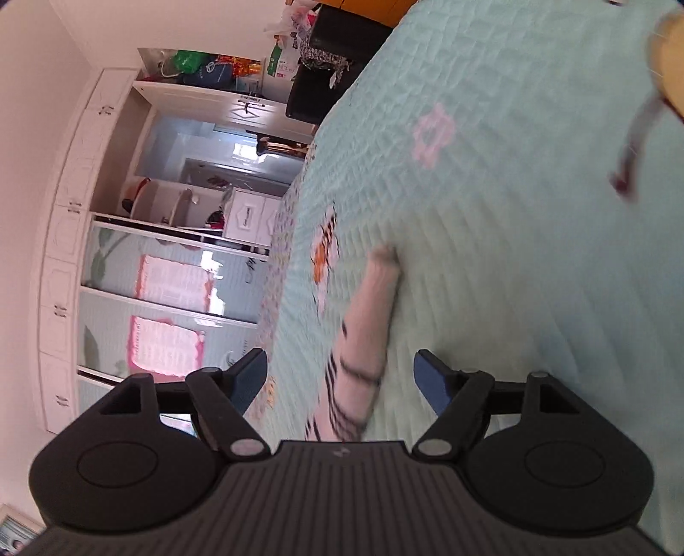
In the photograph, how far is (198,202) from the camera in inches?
99.19

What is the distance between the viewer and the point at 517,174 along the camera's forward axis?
0.321ft

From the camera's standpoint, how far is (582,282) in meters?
0.069

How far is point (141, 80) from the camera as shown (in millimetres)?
1865

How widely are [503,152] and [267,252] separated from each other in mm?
2340

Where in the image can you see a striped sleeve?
(364,342)

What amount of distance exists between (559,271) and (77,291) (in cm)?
278.9

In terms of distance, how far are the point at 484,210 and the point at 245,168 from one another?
465.0cm

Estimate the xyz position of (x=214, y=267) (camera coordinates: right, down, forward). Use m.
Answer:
(-0.955, -0.085, 2.227)

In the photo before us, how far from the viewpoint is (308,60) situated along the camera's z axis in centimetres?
115.9

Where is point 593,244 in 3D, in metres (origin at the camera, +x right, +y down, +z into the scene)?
(0.067, -0.009, 0.066)

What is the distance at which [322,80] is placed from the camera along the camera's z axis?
4.349ft

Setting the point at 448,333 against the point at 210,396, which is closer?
the point at 210,396

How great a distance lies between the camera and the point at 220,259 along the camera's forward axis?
7.328 ft

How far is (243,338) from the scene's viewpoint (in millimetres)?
2288

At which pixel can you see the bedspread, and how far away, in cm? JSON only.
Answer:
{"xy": [513, 256], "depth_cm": 9.9}

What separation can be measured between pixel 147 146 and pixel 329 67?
2.246m

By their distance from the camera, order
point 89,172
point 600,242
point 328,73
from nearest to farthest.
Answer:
point 600,242 → point 328,73 → point 89,172

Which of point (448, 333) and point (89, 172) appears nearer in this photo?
point (448, 333)
